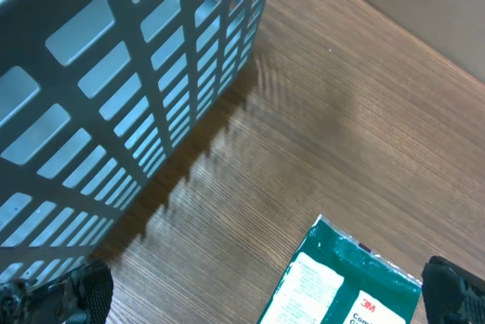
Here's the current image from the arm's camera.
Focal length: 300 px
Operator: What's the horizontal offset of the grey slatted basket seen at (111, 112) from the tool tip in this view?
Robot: It comes to 7.9 centimeters left.
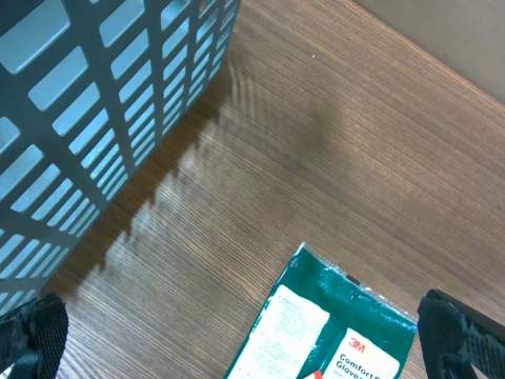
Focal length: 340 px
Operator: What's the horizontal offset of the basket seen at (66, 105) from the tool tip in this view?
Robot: It comes to 7.4 centimeters left.
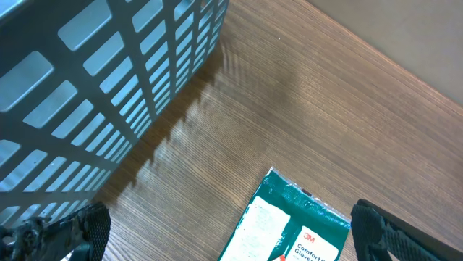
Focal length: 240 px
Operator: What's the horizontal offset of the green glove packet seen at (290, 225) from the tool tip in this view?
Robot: It comes to 7.5 centimeters right.
